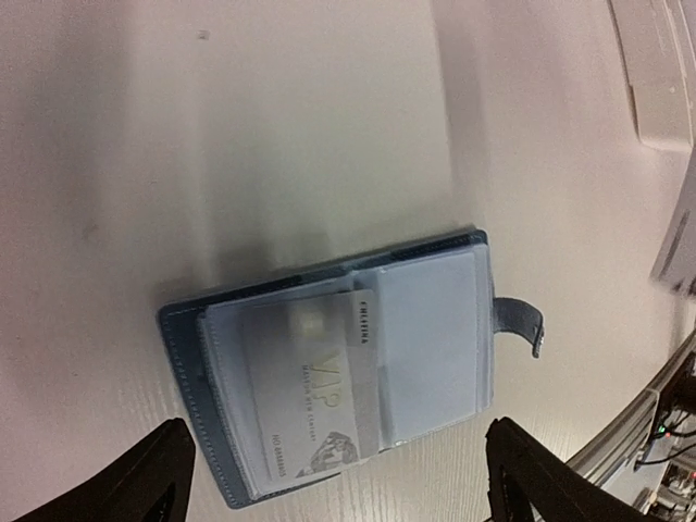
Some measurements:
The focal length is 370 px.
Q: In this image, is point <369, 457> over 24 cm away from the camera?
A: no
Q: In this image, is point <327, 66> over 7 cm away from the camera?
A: yes
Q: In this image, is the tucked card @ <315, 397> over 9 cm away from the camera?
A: yes
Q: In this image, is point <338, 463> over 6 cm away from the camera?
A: yes
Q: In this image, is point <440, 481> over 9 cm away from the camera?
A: yes
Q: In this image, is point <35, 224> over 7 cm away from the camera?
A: yes
